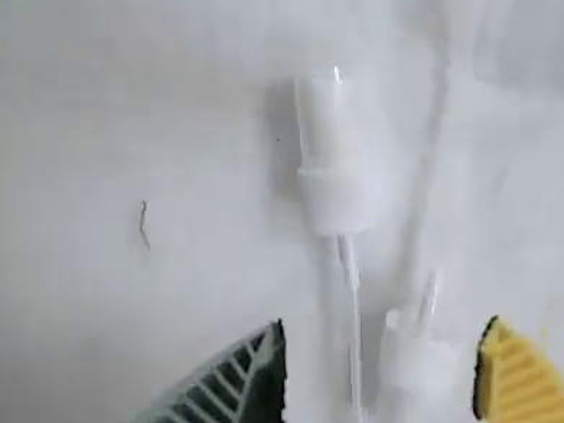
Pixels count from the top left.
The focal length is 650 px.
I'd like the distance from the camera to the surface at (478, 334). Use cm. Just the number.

18.8

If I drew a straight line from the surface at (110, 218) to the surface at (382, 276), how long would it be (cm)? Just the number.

8.3

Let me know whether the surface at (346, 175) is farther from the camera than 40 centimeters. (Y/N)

N

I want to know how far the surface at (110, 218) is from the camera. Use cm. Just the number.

19.8

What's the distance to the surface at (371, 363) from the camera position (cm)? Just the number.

19.5

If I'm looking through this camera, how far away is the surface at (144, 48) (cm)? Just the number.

18.9

